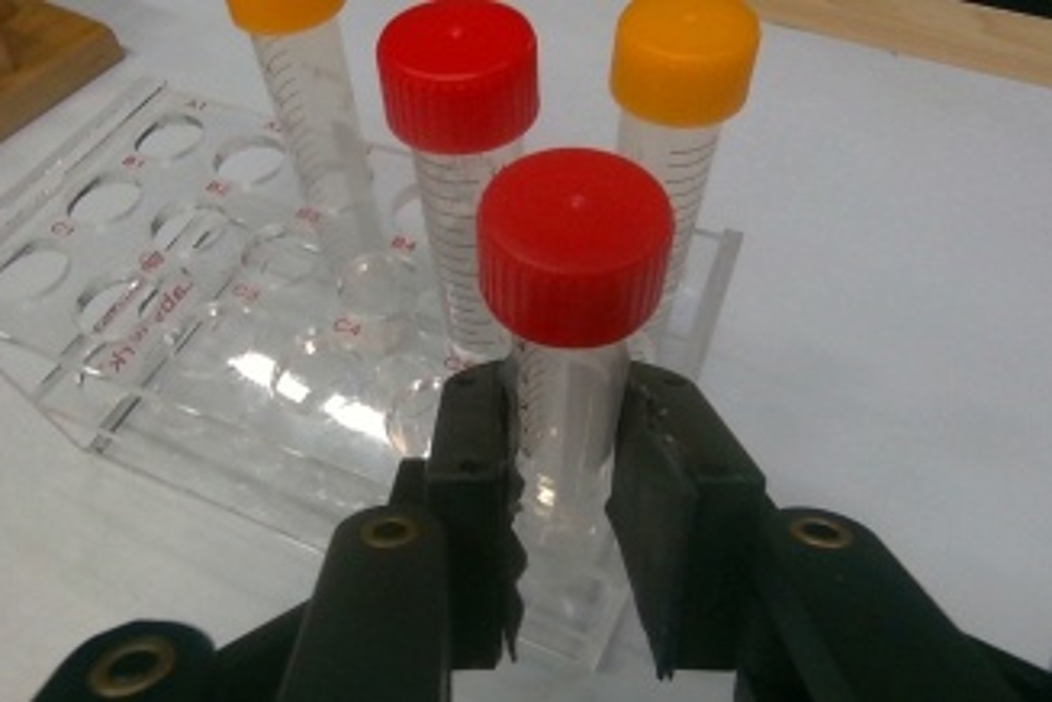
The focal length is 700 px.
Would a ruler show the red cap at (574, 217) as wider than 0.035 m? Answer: No
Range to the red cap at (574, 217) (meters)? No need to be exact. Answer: 0.06 m
